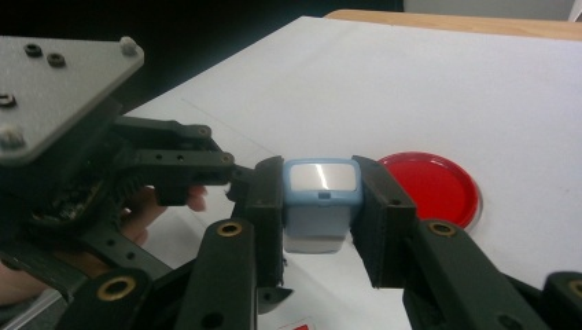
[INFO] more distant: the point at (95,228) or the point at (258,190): The point at (95,228).
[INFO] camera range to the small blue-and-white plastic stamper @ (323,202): 8.4 centimeters.
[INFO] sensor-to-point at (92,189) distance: 12.6 centimeters.
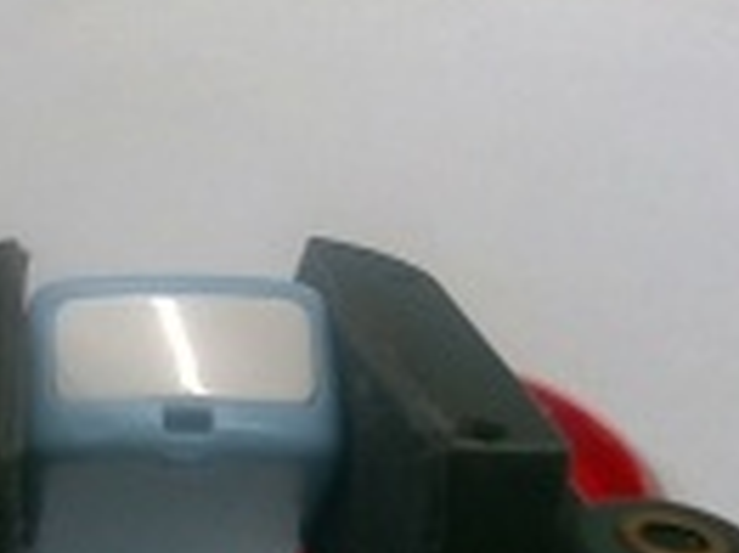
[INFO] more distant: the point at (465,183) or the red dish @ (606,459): The point at (465,183).
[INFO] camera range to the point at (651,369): 26.8 centimeters.
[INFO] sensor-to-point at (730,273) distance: 29.0 centimeters.
